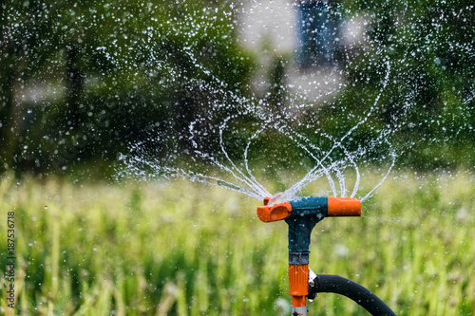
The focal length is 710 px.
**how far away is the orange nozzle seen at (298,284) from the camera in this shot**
1.1 metres

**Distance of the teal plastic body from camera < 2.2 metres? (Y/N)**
Y

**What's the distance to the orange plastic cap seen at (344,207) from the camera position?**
1.1 metres

